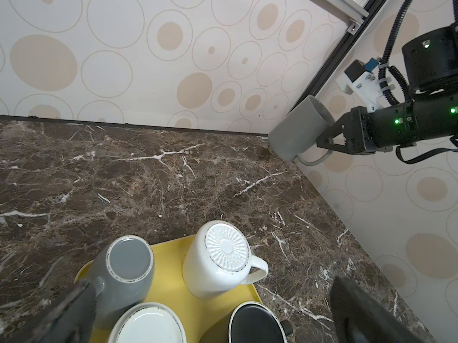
If I'm facing the camera, should I look to my right or left of the handle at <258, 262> to find the grey mug at <119, 275>?
Options: right | left
right
Would a leftward swipe starting at the cream mug at <220, 259>, as seen by the camera, head toward the grey mug at <119, 275>?
Options: yes | no
yes
By the rule that equal-sized things look smaller with distance, which of two equal-sized objects at these positions would seem largest, the grey mug at <119, 275> or the handle?
Options: the grey mug | the handle
the grey mug
